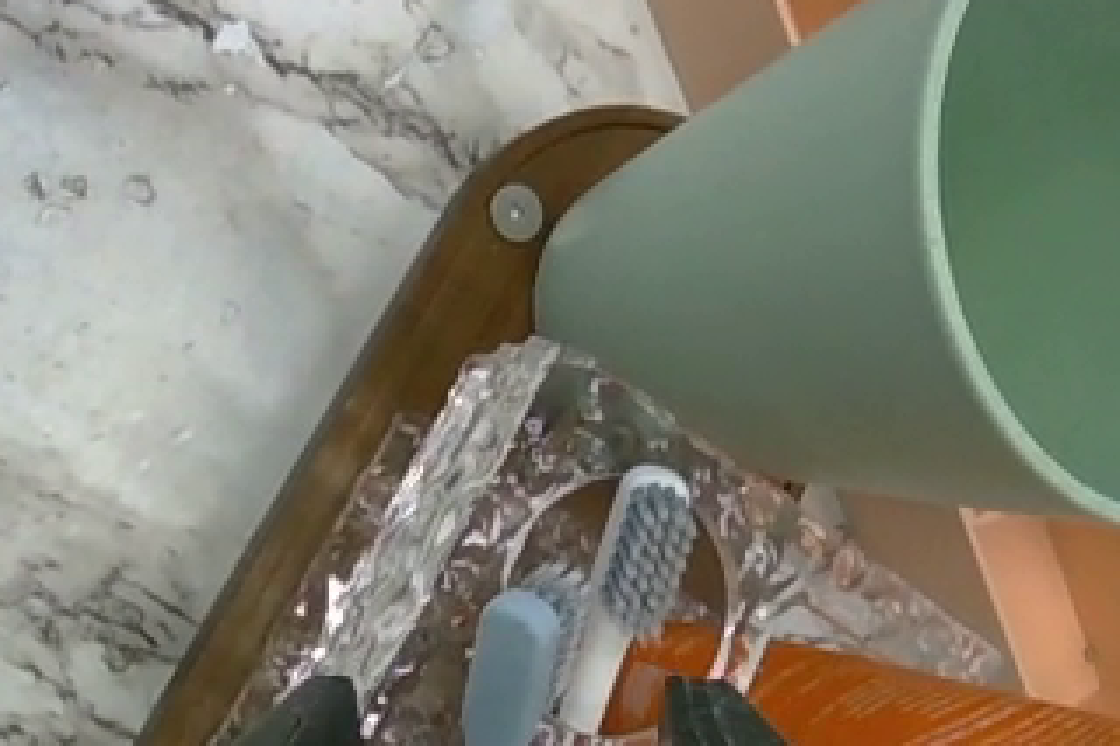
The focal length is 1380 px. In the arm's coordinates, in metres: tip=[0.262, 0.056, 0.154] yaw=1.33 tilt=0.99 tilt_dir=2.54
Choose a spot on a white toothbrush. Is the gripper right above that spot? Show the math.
White toothbrush: pixel (649, 537)
Spot straight below the gripper: (235, 641)
Gap right in the image ≈ 0.034 m
Gap up in the image ≈ 0.018 m
Image right, in the arm's axes = (cos(yaw), sin(yaw)) = (cos(1.33), sin(1.33)) = (0.238, 0.971)
Image up, in the arm's axes = (-sin(yaw), cos(yaw)) = (-0.971, 0.238)
Move = gap right × image right + gap up × image up = 0.034 × (0.238, 0.971) + 0.018 × (-0.971, 0.238) = (-0.009, 0.037) m
New position = tip + move = (0.262, 0.056) + (-0.009, 0.037) = (0.253, 0.093) m
Distance to move = √((-0.009)² + 0.037²) = 0.038 m
Lined up (within 0.02 m)? 0.038 ≥ 0.02, so no
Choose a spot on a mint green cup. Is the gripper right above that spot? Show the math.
Mint green cup: pixel (1023, 243)
Spot straight below the gripper: (235, 641)
Gap right in the image ≈ 0.119 m
Gap up in the image ≈ 0.068 m
Image right, in the arm's axes = (cos(yaw), sin(yaw)) = (cos(1.33), sin(1.33)) = (0.238, 0.971)
Image up, in the arm's axes = (-sin(yaw), cos(yaw)) = (-0.971, 0.238)
Move = gap right × image right + gap up × image up = 0.119 × (0.238, 0.971) + 0.068 × (-0.971, 0.238) = (-0.038, 0.132) m
New position = tip + move = (0.262, 0.056) + (-0.038, 0.132) = (0.224, 0.188) m
Distance to move = √((-0.038)² + 0.132²) = 0.137 m
Lined up (within 0.02 m)? 0.137 ≥ 0.02, so no
